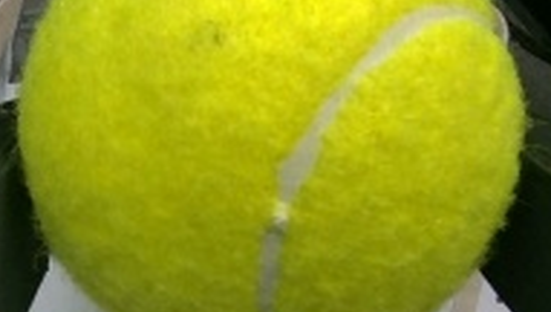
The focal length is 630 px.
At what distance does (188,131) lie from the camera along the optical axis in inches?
1.97

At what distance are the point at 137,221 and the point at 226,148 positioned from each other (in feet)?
0.04

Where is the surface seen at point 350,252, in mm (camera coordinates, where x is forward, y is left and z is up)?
(54, -6, -8)

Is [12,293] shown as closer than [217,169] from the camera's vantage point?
No

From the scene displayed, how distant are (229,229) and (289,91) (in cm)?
1.3

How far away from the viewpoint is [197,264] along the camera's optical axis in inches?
2.14

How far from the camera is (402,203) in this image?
5.4 cm

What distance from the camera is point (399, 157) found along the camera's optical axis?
0.05 meters

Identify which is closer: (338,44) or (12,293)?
(338,44)

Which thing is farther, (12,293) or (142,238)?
(12,293)

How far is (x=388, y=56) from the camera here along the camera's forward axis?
5.2 cm

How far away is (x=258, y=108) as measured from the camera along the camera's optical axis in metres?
0.05

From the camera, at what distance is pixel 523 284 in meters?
0.09

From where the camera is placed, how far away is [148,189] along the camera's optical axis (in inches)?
2.06

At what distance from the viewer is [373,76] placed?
51 millimetres

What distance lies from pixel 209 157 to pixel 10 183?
0.113 ft

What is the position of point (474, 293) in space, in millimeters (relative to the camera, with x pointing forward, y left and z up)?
(311, -91, -63)

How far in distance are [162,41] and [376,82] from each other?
0.02 metres

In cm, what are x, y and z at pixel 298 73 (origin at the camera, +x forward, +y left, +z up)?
(5.0, -0.2, 0.7)
